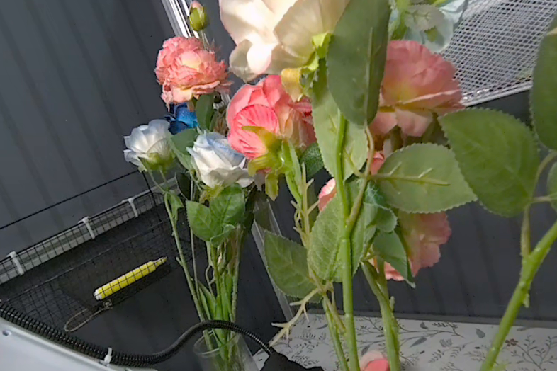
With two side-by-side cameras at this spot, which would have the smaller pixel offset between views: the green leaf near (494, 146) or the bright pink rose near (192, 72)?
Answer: the bright pink rose
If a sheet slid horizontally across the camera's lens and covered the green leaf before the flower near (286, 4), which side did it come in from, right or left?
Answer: right
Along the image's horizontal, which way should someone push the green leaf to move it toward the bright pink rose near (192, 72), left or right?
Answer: left
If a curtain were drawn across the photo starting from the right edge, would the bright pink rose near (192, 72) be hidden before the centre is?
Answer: no
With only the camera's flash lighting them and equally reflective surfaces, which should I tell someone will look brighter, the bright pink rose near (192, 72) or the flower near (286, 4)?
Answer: the flower
